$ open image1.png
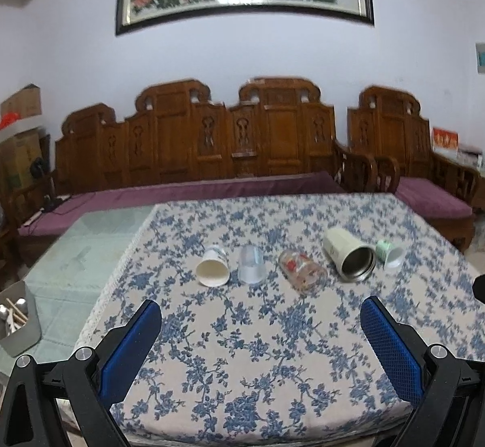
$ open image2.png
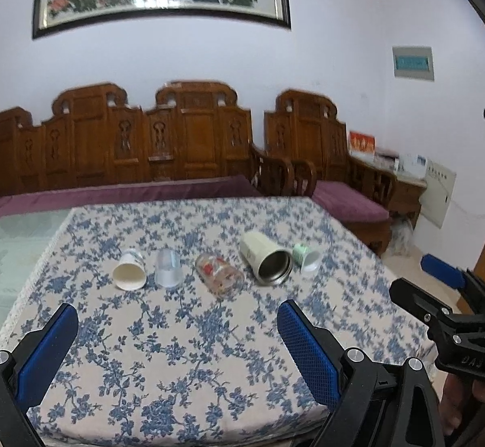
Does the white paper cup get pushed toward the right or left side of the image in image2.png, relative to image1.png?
Left.
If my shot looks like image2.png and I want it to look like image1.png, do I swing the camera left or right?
Left.
